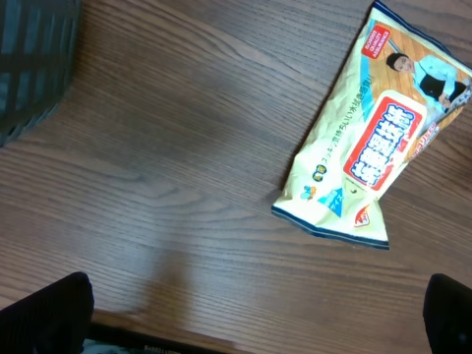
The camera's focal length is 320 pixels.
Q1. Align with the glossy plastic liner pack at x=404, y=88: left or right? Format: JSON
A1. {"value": "right"}

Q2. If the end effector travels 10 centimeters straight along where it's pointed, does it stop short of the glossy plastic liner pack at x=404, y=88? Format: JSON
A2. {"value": true}

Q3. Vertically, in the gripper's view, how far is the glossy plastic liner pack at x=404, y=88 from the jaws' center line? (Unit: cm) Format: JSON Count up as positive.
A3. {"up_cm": 1.5}

